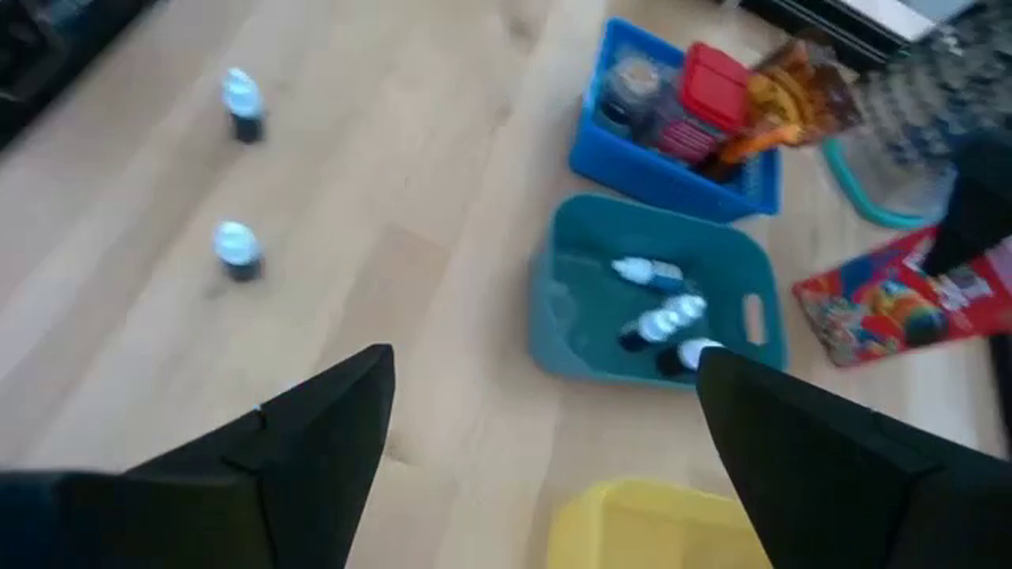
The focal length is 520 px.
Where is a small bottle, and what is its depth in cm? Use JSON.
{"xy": [652, 274], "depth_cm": 34.8}
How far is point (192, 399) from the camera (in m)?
0.251
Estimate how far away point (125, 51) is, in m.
0.309
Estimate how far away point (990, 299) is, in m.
0.302
